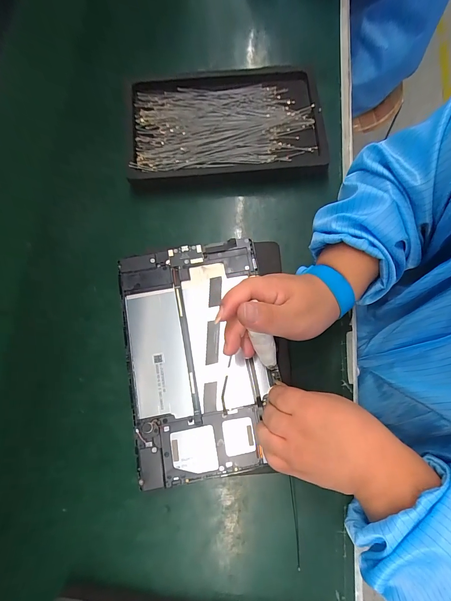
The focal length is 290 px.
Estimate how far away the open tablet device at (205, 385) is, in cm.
30.0
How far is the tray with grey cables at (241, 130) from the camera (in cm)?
38.9
